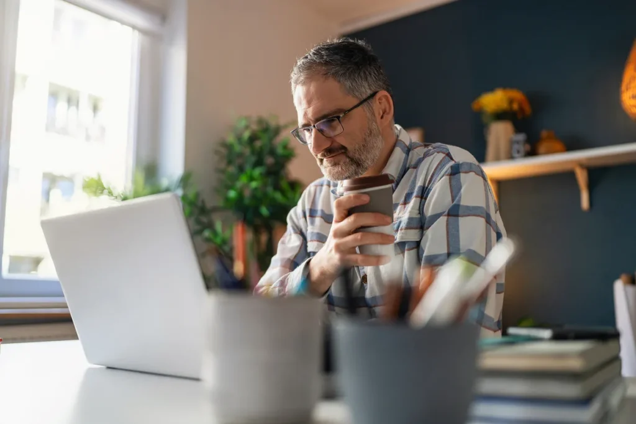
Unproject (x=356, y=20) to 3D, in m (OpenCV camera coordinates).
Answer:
(0.27, -1.34, 3.78)

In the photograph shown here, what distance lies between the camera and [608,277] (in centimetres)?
260

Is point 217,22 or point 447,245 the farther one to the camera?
point 217,22

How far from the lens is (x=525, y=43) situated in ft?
9.84

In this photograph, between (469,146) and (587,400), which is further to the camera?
(469,146)

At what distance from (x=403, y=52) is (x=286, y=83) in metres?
0.80

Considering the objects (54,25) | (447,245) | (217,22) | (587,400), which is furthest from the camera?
(217,22)

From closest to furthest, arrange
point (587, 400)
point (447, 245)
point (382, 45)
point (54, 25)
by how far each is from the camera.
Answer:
point (587, 400)
point (447, 245)
point (54, 25)
point (382, 45)

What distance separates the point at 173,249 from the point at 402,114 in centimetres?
296

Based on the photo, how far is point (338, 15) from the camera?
3.76 meters

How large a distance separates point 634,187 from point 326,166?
1.81 m

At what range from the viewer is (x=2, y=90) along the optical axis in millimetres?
2230

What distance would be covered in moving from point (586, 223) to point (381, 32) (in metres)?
1.83

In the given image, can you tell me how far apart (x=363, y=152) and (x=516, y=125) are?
1.77m

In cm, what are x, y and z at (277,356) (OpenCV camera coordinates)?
(-3, 10, 40)

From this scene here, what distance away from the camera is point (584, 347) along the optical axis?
0.46 metres

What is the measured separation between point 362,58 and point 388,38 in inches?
87.3

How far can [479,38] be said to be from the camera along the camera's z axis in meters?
3.19

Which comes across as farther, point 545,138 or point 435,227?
point 545,138

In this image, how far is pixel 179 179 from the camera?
102 inches

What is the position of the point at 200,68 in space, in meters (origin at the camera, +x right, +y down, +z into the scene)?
(-0.62, -0.76, 2.86)

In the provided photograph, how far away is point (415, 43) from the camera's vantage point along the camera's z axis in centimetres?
347

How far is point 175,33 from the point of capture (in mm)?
2846
